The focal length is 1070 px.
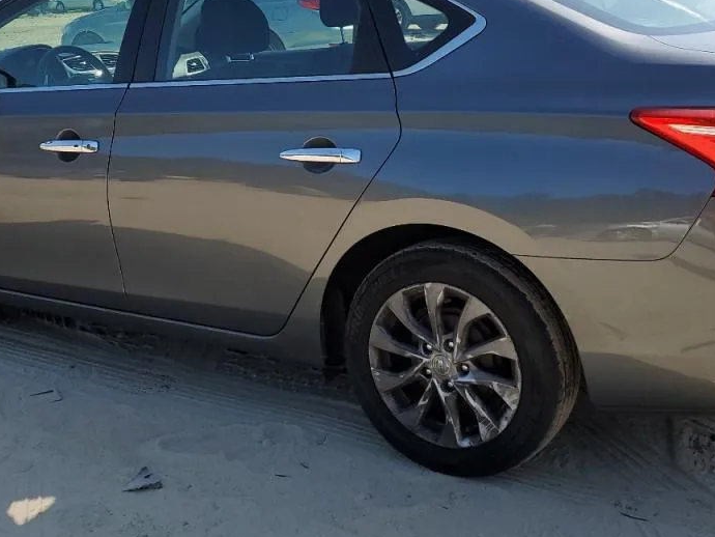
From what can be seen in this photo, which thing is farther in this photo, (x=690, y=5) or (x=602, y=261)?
(x=690, y=5)

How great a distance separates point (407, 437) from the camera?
3.51 meters

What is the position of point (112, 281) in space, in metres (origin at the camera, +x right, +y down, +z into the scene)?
(-0.94, 0.05, 4.07)

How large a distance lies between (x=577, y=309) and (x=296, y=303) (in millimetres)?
998

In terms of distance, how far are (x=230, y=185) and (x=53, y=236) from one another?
955 mm

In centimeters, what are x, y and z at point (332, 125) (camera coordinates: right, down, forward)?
(-8, -46, 342)

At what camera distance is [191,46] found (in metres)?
3.87

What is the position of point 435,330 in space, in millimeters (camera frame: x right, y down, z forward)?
(244, 191, 3371)

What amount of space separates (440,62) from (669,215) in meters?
0.86

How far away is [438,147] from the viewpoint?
10.5 ft

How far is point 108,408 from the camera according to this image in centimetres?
409

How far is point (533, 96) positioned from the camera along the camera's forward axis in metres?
3.09

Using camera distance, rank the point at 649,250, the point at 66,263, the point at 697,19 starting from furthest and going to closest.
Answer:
the point at 66,263
the point at 697,19
the point at 649,250

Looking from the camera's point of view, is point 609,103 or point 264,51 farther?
point 264,51

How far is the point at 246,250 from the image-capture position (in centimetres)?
366

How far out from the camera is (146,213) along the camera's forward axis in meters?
3.85

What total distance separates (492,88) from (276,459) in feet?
4.77

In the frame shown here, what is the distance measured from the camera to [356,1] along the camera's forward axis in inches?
138

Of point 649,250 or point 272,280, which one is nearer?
point 649,250

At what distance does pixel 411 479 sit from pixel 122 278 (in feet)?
4.42

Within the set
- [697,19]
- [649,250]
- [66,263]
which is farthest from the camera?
[66,263]

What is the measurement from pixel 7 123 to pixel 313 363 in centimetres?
161

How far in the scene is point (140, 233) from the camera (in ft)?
12.8
